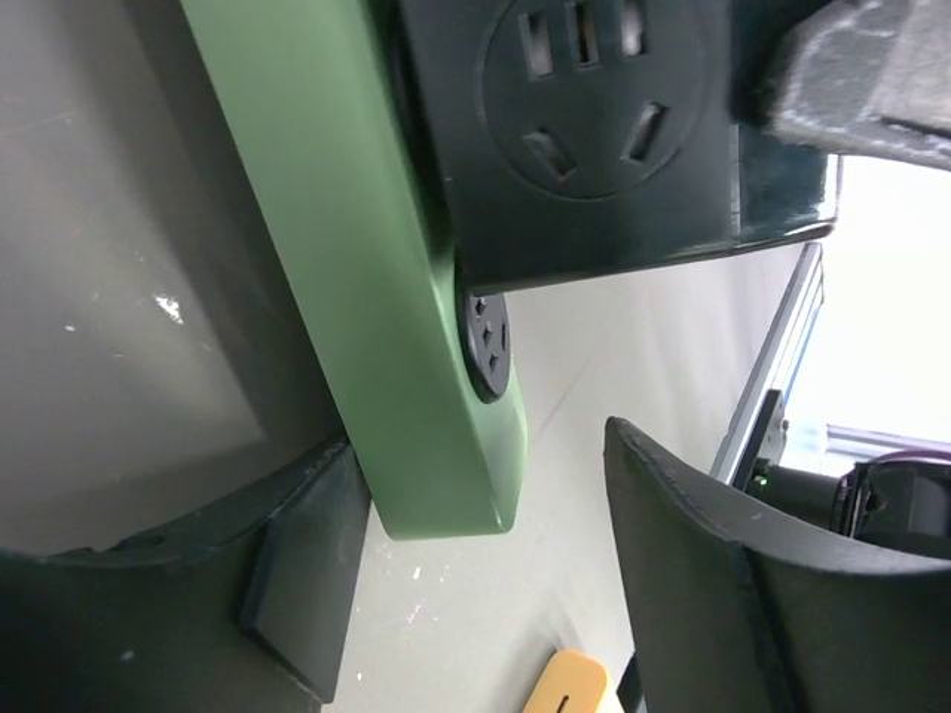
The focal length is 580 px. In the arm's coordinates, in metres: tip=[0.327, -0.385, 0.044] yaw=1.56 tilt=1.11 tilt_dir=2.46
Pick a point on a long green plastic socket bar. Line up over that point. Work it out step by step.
Long green plastic socket bar: at (372, 268)
Spot straight below the gripper: (486, 432)
Offset right in the picture: about -0.047 m
Offset up in the picture: about 0.039 m
Picture right, in the arm's axes = (cos(yaw), sin(yaw)) = (cos(1.56), sin(1.56)) = (0.011, 1.000)
Picture up, in the arm's axes = (-sin(yaw), cos(yaw)) = (-1.000, 0.011)
Move = offset right * picture right + offset up * picture up = -0.047 * (0.011, 1.000) + 0.039 * (-1.000, 0.011) = (-0.040, -0.047) m
New position = tip + move = (0.327, -0.385) + (-0.040, -0.047) = (0.287, -0.432) m
Distance to move = sqrt((-0.040)^2 + (-0.047)^2) = 0.062 m
Already lined up (within 0.02 m)? 0.062 >= 0.02, so no
